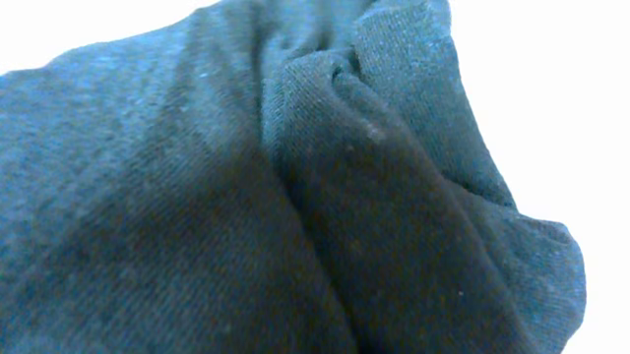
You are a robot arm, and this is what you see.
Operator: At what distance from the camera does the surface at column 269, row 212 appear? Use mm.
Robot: It's roughly 68mm from the lens.
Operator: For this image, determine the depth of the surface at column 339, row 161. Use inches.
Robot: The camera is 2.9in from the surface at column 339, row 161.
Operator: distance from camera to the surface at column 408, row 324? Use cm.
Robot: I'd estimate 6.6cm.
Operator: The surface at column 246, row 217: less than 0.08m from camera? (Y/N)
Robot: Y
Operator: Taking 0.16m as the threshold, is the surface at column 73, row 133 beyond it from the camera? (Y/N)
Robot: N
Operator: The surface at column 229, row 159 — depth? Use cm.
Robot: 6.8cm, roughly.
